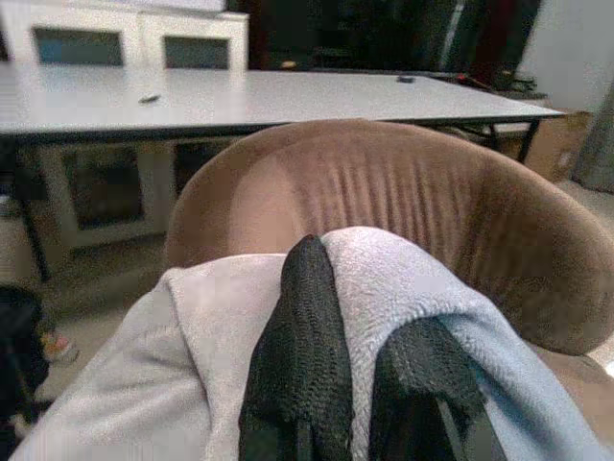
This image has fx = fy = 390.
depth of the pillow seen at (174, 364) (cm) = 11.0
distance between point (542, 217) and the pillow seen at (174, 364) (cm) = 82.9
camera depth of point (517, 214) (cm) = 78.9
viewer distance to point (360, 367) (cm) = 6.2
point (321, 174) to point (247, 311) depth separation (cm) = 62.6
